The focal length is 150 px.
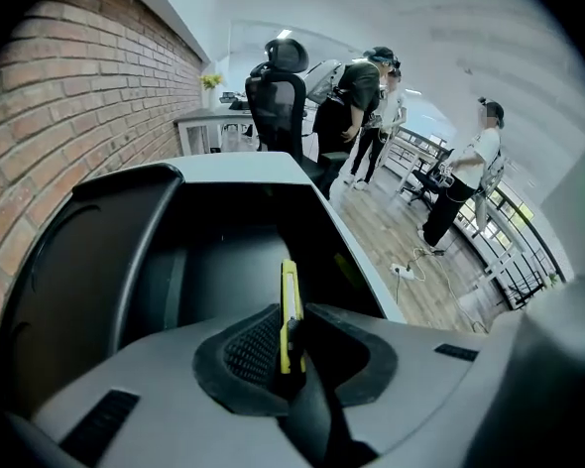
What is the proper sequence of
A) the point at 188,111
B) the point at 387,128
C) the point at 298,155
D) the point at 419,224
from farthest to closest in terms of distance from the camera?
the point at 419,224, the point at 387,128, the point at 188,111, the point at 298,155

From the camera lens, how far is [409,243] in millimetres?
1427

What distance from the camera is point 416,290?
1.043 m

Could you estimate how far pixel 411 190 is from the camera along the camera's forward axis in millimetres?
2219

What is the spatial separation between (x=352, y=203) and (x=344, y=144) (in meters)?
0.854

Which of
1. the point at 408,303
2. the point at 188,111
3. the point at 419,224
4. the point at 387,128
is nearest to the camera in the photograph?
the point at 408,303

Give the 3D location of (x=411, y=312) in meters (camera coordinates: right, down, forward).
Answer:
(0.931, 0.616, 0.907)

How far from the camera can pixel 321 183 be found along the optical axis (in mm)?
1030

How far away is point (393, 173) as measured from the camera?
3.021 metres

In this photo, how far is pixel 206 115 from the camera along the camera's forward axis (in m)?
0.948

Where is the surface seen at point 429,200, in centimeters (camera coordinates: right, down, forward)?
(243.1, -58.9, 207.8)

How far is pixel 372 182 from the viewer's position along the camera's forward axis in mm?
2344

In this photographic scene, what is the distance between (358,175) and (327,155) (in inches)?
57.99

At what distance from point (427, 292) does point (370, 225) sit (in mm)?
880

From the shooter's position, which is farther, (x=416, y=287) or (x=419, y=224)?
(x=419, y=224)

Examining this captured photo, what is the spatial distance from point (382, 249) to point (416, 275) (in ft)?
1.388

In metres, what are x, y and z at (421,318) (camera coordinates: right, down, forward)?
(1.019, 0.670, 0.869)

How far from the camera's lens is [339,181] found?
7.029 ft

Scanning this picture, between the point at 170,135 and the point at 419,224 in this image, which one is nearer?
the point at 170,135

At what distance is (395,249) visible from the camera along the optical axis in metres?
1.336

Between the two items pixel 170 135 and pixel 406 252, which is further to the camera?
pixel 406 252

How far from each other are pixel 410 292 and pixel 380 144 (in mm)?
1732

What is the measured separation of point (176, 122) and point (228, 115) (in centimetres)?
43.8
